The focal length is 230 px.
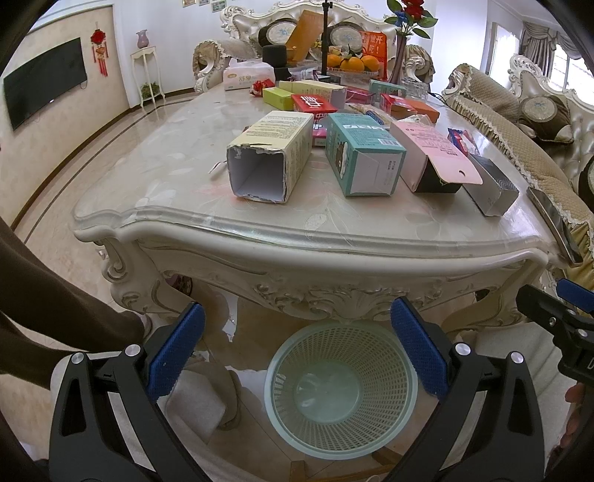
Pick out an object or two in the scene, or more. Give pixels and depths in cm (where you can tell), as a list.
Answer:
- teal box (362, 152): 15.5 cm
- cream carton (269, 156): 15.5 cm
- pale green mesh basket (340, 386)
- worktop (178, 156): 24.8 cm

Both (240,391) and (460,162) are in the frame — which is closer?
(460,162)

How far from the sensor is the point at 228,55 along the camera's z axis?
1176 millimetres

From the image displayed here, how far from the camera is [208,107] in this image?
1.291ft

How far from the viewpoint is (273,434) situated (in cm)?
40.6

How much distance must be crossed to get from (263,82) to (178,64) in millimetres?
3223

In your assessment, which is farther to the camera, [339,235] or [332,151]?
[332,151]

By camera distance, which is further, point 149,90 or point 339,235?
point 149,90

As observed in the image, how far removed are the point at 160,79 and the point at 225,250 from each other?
374.4 centimetres

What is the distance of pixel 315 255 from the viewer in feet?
0.533

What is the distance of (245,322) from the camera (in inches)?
23.70

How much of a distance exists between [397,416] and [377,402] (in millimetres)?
79

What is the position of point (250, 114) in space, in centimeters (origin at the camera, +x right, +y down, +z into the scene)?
(-7.9, -21.6, 34.0)

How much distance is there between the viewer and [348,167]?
0.167 meters

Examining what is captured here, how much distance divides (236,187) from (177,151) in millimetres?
156

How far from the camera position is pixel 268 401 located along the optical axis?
280 mm

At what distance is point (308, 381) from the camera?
0.436 metres

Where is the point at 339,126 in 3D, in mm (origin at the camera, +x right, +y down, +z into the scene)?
(37, -100, 178)
